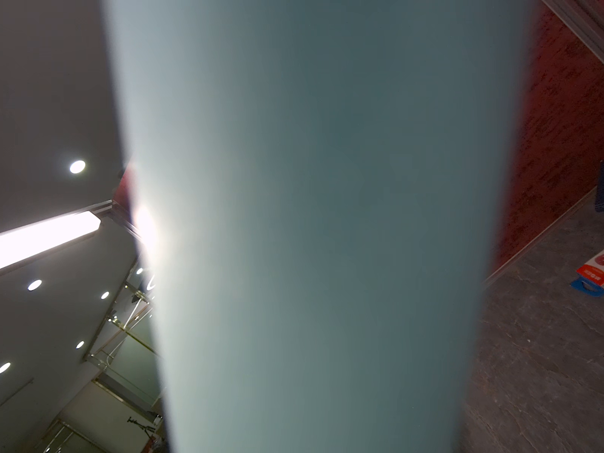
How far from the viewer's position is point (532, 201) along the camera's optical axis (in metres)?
0.625

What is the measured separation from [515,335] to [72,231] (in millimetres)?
994

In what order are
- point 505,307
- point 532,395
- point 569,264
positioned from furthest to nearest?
point 505,307 > point 569,264 > point 532,395

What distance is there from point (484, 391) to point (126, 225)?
970 millimetres

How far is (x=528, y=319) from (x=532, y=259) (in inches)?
5.42

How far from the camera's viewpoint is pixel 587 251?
485mm

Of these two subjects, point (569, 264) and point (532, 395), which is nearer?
point (532, 395)

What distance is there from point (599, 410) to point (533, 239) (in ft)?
1.284

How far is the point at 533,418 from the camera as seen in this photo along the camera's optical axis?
1.344ft

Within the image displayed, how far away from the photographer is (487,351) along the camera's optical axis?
535mm

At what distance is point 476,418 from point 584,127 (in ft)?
2.042

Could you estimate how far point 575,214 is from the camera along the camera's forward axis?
0.546 meters

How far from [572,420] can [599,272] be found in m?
0.230

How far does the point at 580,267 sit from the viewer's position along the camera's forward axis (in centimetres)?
48.1

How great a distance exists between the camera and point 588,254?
0.480 metres

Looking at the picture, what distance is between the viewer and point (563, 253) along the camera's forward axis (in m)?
0.521

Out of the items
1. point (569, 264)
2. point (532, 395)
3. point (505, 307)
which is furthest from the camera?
point (505, 307)

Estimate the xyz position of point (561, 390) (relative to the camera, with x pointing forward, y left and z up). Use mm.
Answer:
(401, -404, -237)

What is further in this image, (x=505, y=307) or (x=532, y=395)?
(x=505, y=307)

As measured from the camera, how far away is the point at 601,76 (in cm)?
53.3

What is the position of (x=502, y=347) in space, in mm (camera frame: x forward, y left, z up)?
(513, -401, -225)

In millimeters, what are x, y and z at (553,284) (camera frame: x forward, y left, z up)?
(503, -493, -106)
